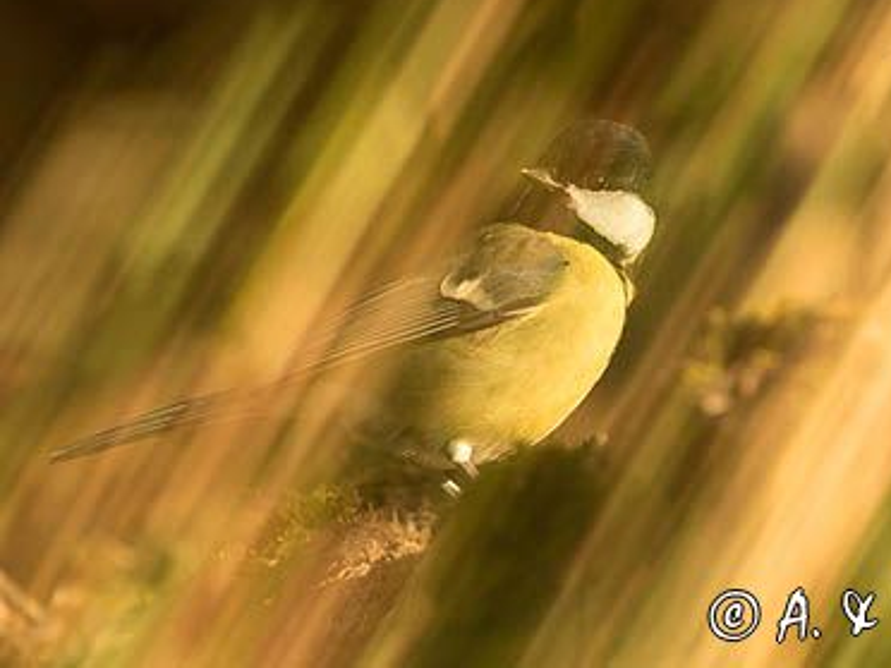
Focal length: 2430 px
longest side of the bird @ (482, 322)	0.130 m
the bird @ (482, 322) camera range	0.490 m
